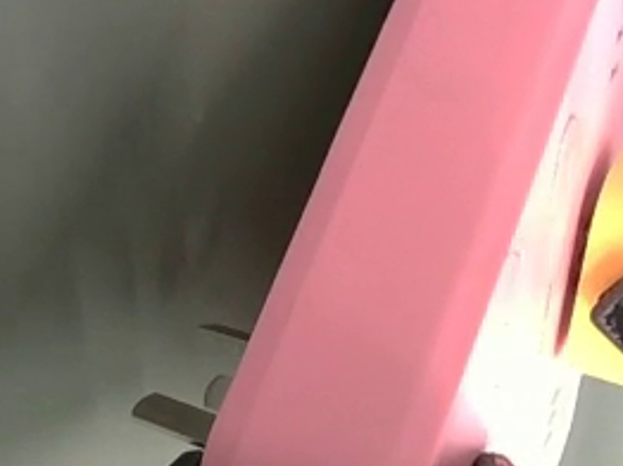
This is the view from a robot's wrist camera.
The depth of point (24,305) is 136 mm.
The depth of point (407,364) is 120 mm.
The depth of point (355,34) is 165 mm.
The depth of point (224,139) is 152 mm.
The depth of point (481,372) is 127 mm.
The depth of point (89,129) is 133 mm.
